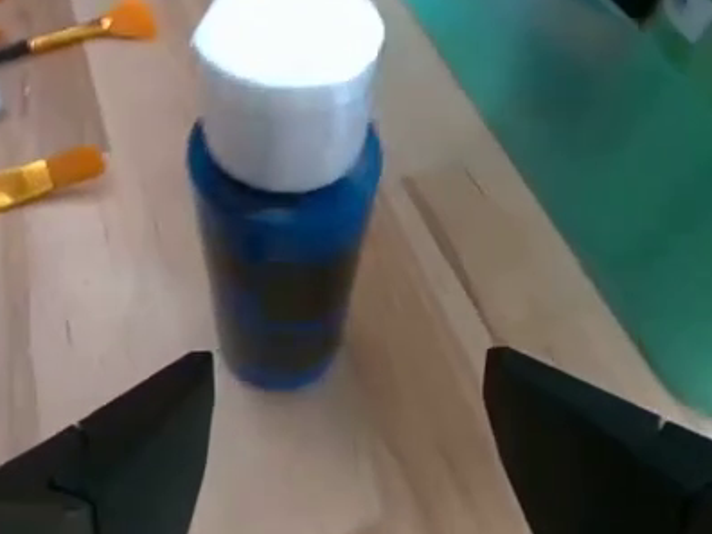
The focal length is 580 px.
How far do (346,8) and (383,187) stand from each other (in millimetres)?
115

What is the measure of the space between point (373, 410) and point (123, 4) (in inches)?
7.44

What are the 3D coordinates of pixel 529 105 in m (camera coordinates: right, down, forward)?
(0.054, -0.051, 0.190)

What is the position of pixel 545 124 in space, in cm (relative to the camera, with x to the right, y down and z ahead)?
(5.8, -4.4, 18.5)

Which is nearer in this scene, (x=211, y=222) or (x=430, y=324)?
(x=211, y=222)

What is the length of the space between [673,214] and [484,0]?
0.095 metres

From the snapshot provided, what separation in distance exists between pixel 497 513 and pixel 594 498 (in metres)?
0.075

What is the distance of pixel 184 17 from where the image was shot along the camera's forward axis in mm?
230

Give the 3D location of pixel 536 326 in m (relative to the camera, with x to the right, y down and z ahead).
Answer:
(0.052, 0.017, 0.174)

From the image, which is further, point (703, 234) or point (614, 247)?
point (614, 247)

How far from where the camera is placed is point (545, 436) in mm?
86

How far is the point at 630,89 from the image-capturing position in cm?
14.8

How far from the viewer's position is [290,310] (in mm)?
114

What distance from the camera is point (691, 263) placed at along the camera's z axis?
0.146 m

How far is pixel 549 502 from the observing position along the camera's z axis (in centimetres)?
8.6

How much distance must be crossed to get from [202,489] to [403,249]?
9.1 centimetres

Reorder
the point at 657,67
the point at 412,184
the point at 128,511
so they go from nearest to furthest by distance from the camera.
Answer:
the point at 128,511 < the point at 657,67 < the point at 412,184

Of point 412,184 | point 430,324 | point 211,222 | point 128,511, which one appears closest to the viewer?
point 128,511

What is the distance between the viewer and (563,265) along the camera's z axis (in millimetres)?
187

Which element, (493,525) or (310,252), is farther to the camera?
(493,525)

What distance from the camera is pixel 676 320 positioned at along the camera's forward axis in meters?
0.156

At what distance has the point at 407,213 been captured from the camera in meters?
0.190

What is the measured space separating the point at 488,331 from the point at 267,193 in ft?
0.331
